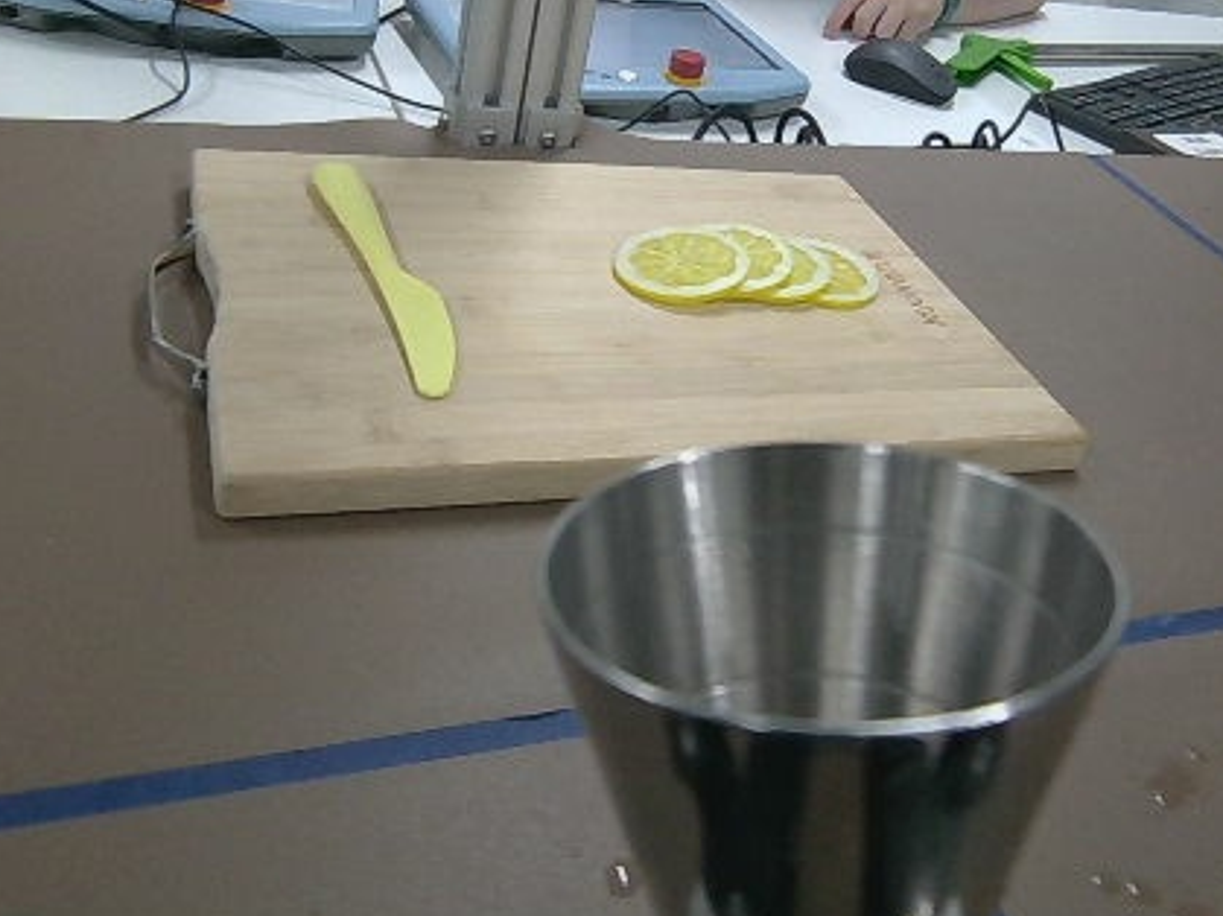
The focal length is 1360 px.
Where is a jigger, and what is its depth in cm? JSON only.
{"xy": [833, 649], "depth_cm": 14.6}
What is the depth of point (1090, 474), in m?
0.552
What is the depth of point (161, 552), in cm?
40.6
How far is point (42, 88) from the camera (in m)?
0.900
